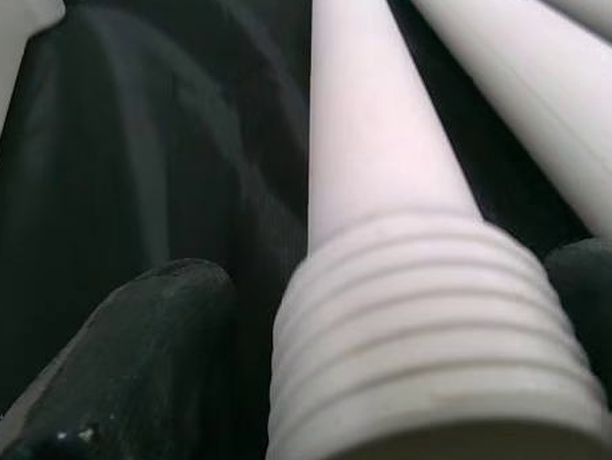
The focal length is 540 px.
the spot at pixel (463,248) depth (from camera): 2.7 in
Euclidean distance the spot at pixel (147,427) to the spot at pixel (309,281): 1.1 in
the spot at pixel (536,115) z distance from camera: 5.1 in
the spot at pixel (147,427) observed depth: 2.5 in
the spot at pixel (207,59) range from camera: 8.9 in
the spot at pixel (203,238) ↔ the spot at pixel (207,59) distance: 4.3 in
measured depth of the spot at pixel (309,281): 3.0 in
